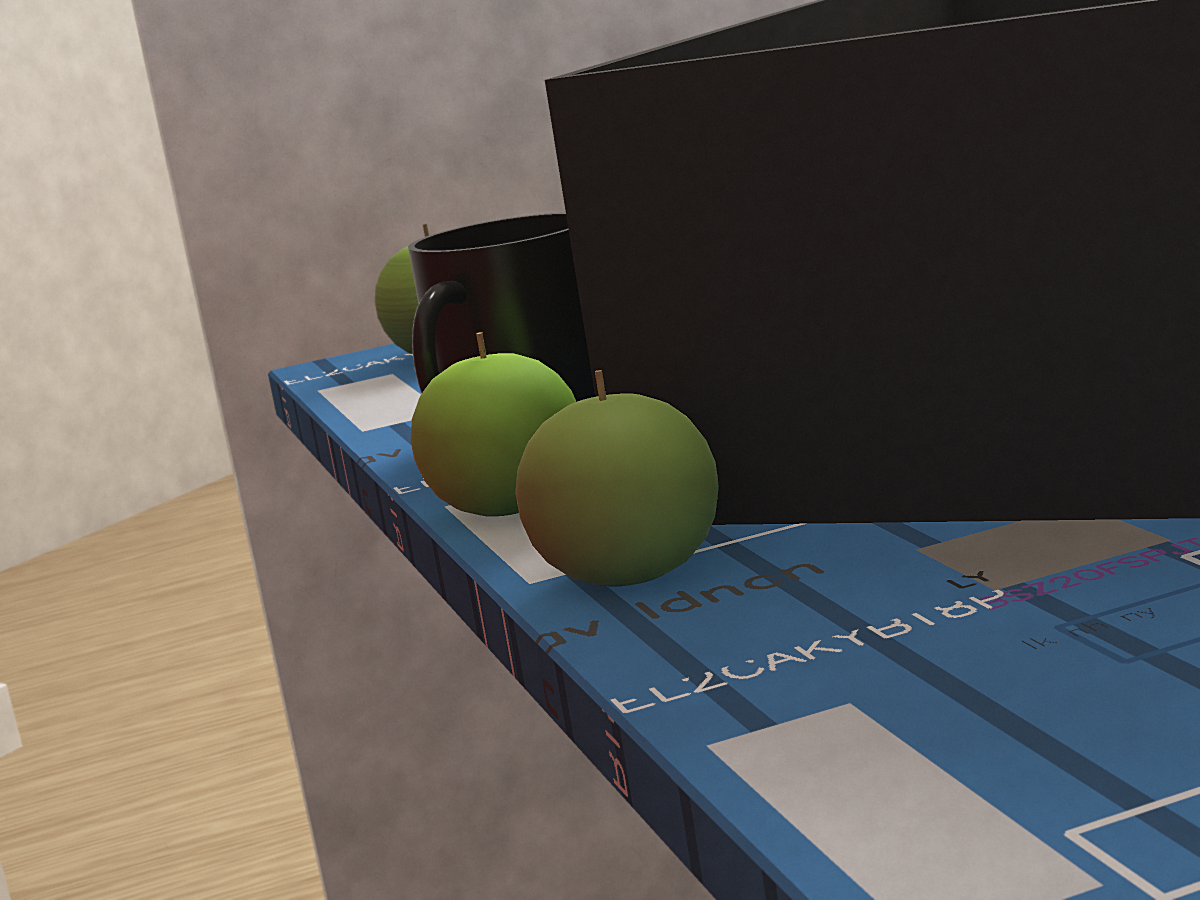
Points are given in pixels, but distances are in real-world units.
(1) Give an estimate of the distance between pixel (799, 415) and pixel (619, 592). Tell me briefly.
Solution: I get 9.4cm.
(2) Which has more distance from the camera: pixel (324, 562) or pixel (619, 592)? Tell me briefly.
Solution: I think pixel (324, 562).
(3) dist pixel (311, 751) to pixel (324, 562)? Tell me briefly.
Solution: Roughly 15.0cm.
(4) distance from pixel (404, 356) to pixel (457, 358)? Tell me briefly.
Solution: Just about 27.7cm.
(5) Find the depth of pixel (404, 356). Tell me briefly.
Solution: Roughly 108.6cm from the viewpoint.
